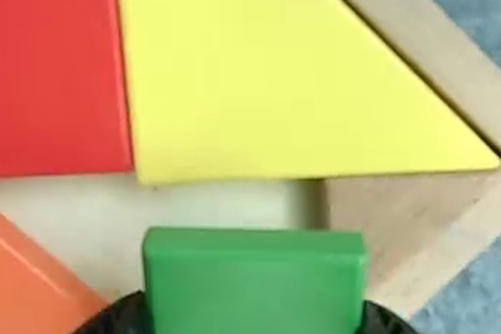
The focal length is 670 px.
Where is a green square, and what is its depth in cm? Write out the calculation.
Pixel: (254, 308)
Edges: (153, 320), (358, 322)
Size in the image = √((358 - 153)² + (322 - 320)²) = 205 px
Actual size ≈ 3.4 cm
Distance = focal length × actual size / size in the image = 670 × 3.4 / 205 = 11.1 cm
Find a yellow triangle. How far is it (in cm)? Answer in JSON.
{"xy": [260, 77], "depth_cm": 11.9}
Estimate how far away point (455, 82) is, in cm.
12.1
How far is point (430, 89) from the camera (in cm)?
12.1
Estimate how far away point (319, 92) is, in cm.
12.0
